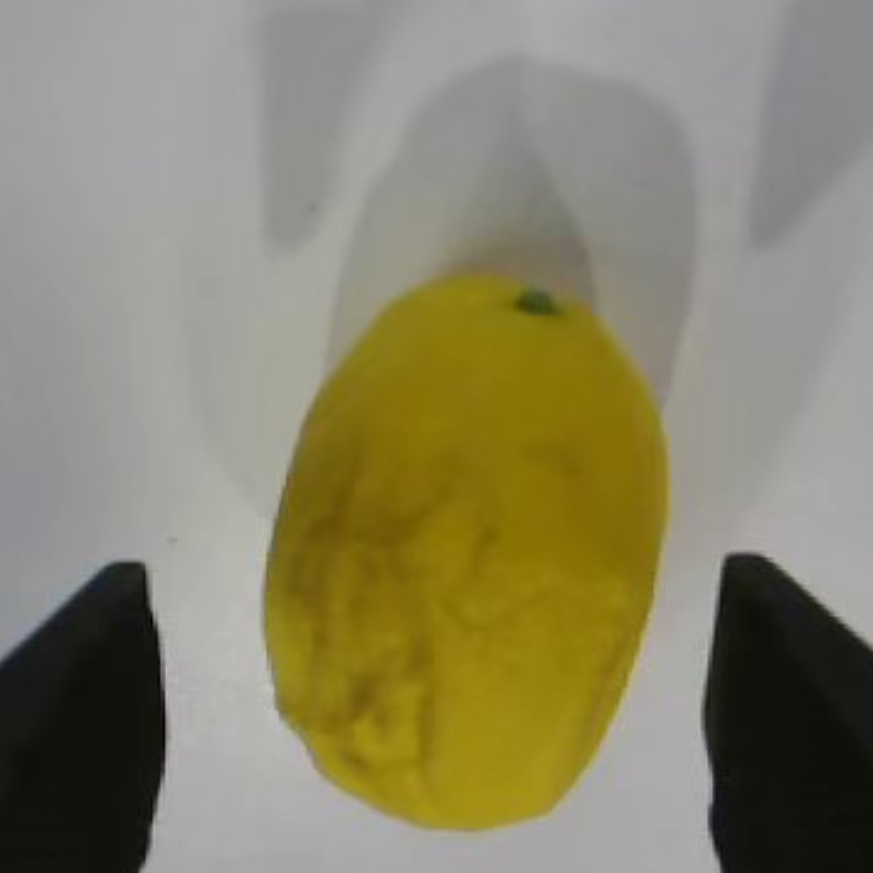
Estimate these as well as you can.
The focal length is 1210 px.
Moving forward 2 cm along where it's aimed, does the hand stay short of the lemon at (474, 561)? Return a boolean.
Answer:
False
